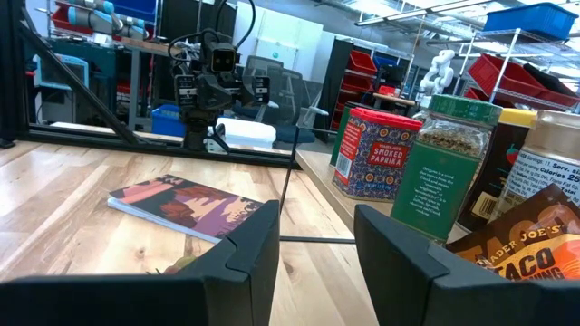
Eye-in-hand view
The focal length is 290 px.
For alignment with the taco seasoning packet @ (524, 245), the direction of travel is right.
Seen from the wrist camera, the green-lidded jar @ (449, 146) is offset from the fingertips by 94 mm right.
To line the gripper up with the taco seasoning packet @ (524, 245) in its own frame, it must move 54 mm down.
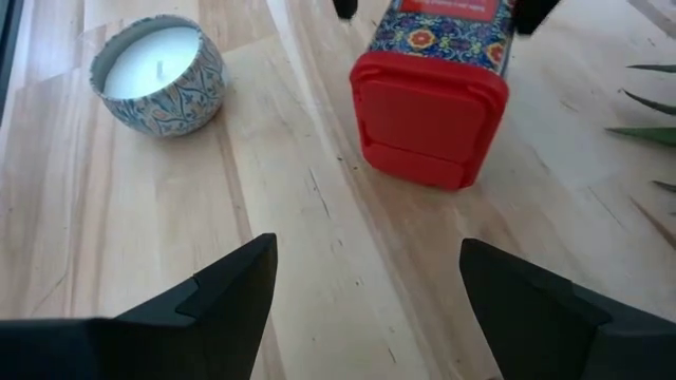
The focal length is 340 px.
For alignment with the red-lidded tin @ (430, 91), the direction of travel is right.
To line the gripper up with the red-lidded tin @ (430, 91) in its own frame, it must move 48 mm up.
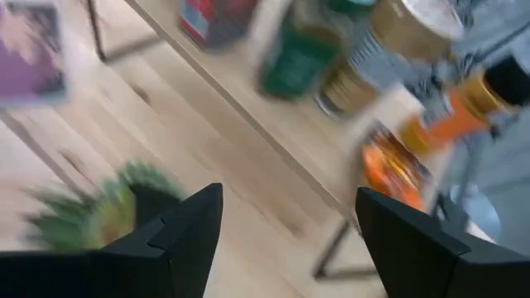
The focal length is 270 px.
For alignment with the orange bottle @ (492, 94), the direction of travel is right.
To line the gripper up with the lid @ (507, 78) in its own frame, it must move 36 mm up.
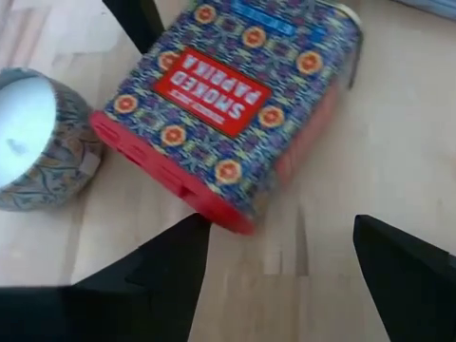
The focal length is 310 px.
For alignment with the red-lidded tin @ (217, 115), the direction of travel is left.
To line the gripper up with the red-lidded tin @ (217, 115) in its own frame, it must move 38 mm up.
